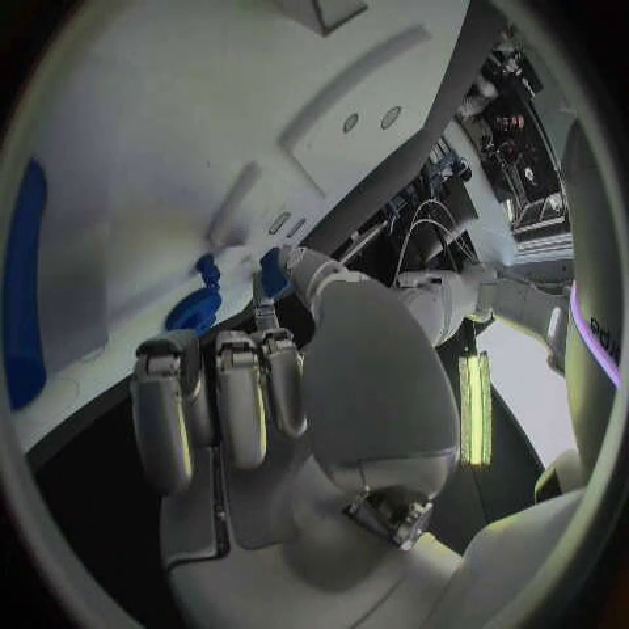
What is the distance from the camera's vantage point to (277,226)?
5.76 inches

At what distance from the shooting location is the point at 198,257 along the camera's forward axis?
109 mm

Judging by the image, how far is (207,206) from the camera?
3.14 inches

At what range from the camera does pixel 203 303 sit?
0.144m

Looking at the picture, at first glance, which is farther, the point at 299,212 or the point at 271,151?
the point at 299,212

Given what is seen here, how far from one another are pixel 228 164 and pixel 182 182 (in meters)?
0.023

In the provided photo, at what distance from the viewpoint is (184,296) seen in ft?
0.425

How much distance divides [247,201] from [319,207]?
0.113 meters

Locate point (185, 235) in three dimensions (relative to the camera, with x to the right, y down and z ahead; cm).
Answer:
(-7.1, -3.6, 8.2)

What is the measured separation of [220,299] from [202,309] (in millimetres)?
25

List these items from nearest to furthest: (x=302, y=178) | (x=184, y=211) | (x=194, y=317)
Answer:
(x=184, y=211)
(x=302, y=178)
(x=194, y=317)

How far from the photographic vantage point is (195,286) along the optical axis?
0.134 meters

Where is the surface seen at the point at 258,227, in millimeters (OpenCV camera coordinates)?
(-39, -54, 126)

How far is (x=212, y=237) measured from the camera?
99mm

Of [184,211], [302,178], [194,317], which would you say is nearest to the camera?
[184,211]

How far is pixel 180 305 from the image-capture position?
131 mm

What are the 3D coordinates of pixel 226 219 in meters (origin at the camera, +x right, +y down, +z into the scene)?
(-0.050, -0.046, 0.093)

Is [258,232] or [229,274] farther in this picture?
[229,274]

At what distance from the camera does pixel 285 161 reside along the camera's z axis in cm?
9.2

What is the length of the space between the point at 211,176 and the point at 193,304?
0.326ft

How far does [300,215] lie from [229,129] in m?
0.116

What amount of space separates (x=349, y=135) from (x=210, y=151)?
0.094 meters

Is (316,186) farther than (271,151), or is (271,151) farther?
(316,186)
